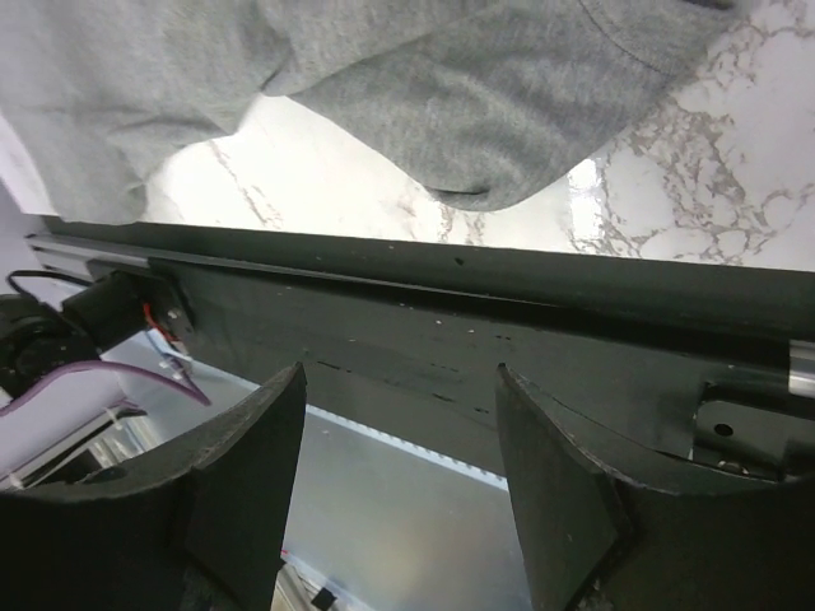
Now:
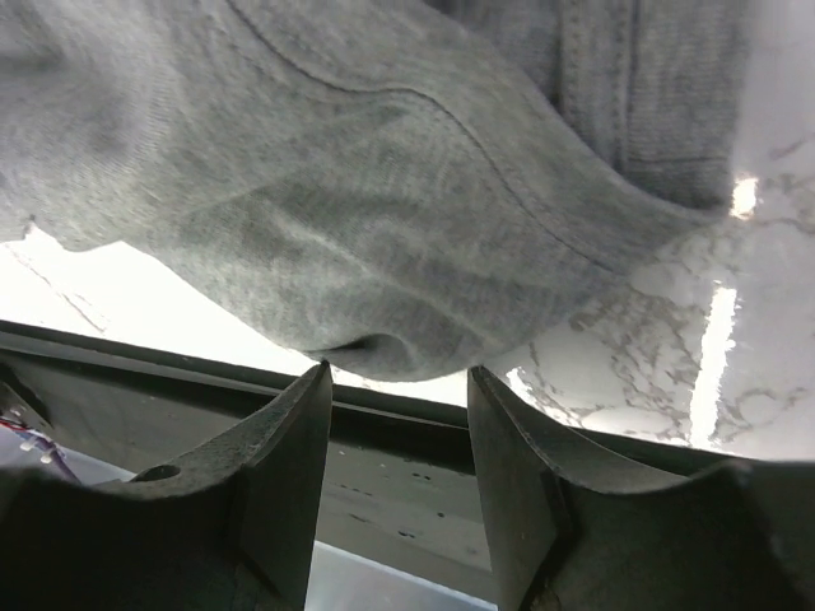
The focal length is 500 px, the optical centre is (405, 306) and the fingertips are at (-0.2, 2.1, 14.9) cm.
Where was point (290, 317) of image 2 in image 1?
[430, 155]
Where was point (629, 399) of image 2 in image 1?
[677, 219]
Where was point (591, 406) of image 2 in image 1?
[648, 233]
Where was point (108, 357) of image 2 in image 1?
[253, 264]
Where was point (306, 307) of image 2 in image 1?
[443, 146]
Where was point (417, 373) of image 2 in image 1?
[522, 188]
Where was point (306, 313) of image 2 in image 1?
[442, 151]
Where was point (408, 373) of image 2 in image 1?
[516, 191]
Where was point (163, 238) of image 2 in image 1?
[352, 95]
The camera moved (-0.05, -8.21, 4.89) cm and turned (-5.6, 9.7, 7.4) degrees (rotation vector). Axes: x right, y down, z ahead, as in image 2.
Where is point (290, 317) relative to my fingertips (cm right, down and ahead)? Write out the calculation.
Same point in image 1: (430, 155)
Lens distortion: small
With the camera's turn undone = (430, 155) rotated by (5.6, -9.7, -7.4) degrees = (321, 102)
Parallax in y = 102 − 317 = -215 px
Pixels from centre = 102 − 306 = -204 px
Depth = (focal length × move down − pixels from centre × move ahead) ÷ parallax = (500 × (-8.21) − (-204) × 4.89) ÷ (-215) = (-4105 − (-997.56)) ÷ (-215) = -3107.44 ÷ (-215) = 14.5 cm
Right of the camera = (x − centre x) × depth ÷ focal length = (290 − 405) × 14.5 ÷ 500 = -3.3 cm
Down from the camera = (y − centre y) × depth ÷ focal length = (317 − 306) × 14.5 ÷ 500 = 0.3 cm
From the fingertips = (right, down, depth) − fingertips = (-3.3, 0.3, 14.5) − (-0.2, 2.1, 14.9) = (-3.1, -1.8, -0.4) cm
Is that point where the fingertips would close? maybe
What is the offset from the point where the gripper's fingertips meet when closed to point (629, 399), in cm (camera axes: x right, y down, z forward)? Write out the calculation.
Same point in image 1: (677, 219)
Lens distortion: small
With the camera's turn undone = (677, 219) rotated by (5.6, -9.7, -7.4) degrees = (565, 148)
Parallax in y = 148 − 399 = -251 px
Pixels from centre = 148 − 306 = -158 px
Depth = (focal length × move down − pixels from centre × move ahead) ÷ parallax = (500 × (-8.21) − (-158) × 4.89) ÷ (-251) = (-4105 − (-772.62)) ÷ (-251) = -3332.38 ÷ (-251) = 13.3 cm
Right of the camera = (x − centre x) × depth ÷ focal length = (629 − 405) × 13.3 ÷ 500 = 6.0 cm
Down from the camera = (y − centre y) × depth ÷ focal length = (399 − 306) × 13.3 ÷ 500 = 2.5 cm
From the fingertips = (right, down, depth) − fingertips = (6.0, 2.5, 13.3) − (-0.2, 2.1, 14.9) = (6.2, 0.4, -1.6) cm
Is that point where the fingertips would close? no
